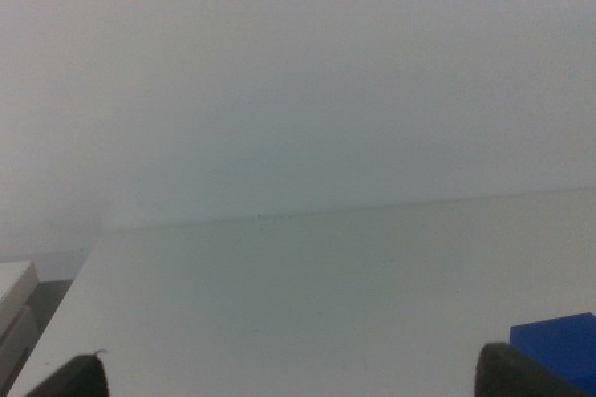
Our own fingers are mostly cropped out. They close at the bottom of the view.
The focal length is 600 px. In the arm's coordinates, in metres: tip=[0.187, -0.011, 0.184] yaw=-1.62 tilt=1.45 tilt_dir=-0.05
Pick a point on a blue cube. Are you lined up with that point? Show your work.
Blue cube: pixel (571, 344)
Going straight down, the gripper lands: below the image
Error right in the image ≈ 0.155 m
Error up in the image ≈ 0.176 m
Image right, in the arm's axes = (cos(yaw), sin(yaw)) = (cos(-1.62), sin(-1.62)) = (-0.049, -0.999)
Image up, in the arm's axes = (-sin(yaw), cos(yaw)) = (0.999, -0.049)
Move = error right × image right + error up × image up = 0.155 × (-0.049, -0.999) + 0.176 × (0.999, -0.049) = (0.168, -0.163) m
New position = tip + move = (0.187, -0.011) + (0.168, -0.163) = (0.355, -0.174) m
Length of the move = √(0.168² + (-0.163)²) = 0.234 m
Lined up (within 0.02 m)? 0.234 ≥ 0.02, so no
